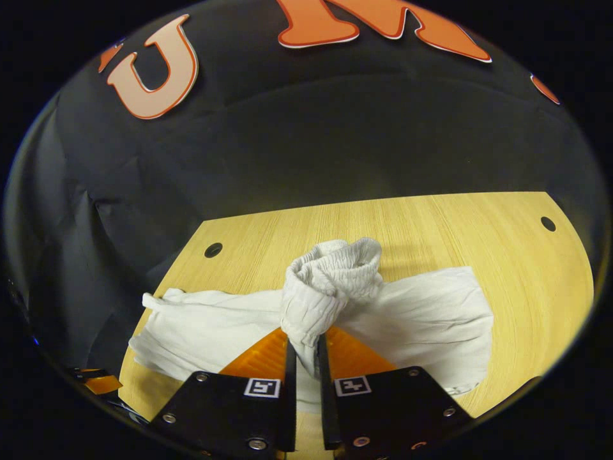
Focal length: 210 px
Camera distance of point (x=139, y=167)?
425 mm

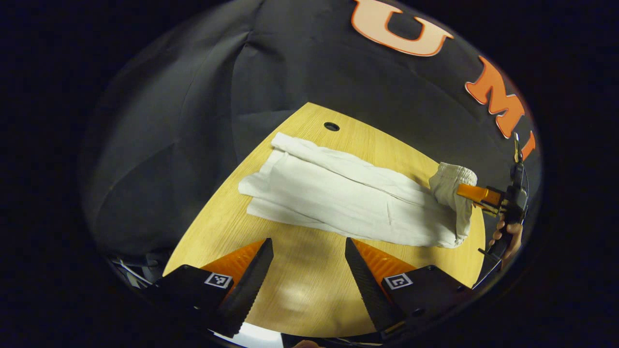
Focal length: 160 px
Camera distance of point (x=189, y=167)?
529 mm

